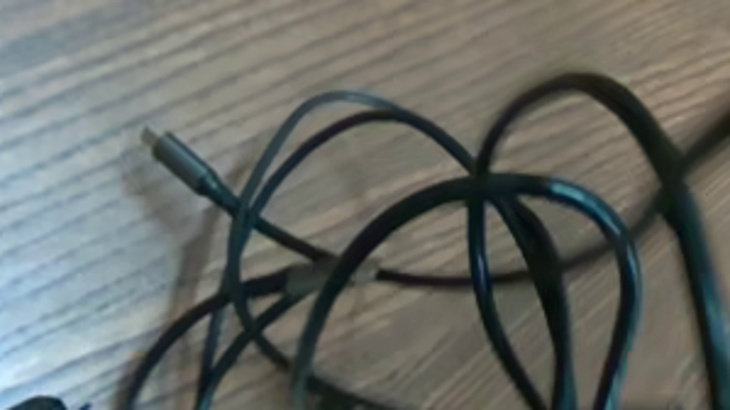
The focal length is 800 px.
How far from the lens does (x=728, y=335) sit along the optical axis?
457mm

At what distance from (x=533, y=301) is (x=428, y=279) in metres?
0.06

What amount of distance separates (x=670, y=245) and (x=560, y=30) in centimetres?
14.2

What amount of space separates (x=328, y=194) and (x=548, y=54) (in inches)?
6.69

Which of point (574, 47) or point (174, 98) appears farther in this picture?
point (574, 47)

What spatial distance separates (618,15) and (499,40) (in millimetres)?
111

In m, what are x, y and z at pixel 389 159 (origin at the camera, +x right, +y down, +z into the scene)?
(0.012, -0.021, 0.363)

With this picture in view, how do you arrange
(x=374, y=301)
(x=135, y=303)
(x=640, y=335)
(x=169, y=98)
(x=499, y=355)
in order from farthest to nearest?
(x=640, y=335) > (x=499, y=355) > (x=374, y=301) > (x=169, y=98) > (x=135, y=303)

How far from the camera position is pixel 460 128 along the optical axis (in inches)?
15.30

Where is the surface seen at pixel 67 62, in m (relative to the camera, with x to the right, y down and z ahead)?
(-0.106, -0.052, 0.301)

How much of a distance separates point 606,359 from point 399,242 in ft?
0.41

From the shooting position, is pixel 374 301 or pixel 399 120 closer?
pixel 374 301

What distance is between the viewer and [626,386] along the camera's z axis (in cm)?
40.3

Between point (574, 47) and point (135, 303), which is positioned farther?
point (574, 47)

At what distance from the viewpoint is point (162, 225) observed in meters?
0.30

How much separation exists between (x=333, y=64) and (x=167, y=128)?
0.273 feet

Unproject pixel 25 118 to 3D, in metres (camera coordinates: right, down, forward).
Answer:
(-0.115, -0.030, 0.289)

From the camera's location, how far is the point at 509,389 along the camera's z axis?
0.36m

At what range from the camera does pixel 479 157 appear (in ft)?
1.28

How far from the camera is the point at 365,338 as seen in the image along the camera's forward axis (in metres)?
0.33

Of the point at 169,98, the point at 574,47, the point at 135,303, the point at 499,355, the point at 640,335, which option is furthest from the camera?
the point at 574,47

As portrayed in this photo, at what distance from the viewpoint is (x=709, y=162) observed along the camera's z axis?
48.9 centimetres

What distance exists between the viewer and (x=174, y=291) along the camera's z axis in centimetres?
30.1
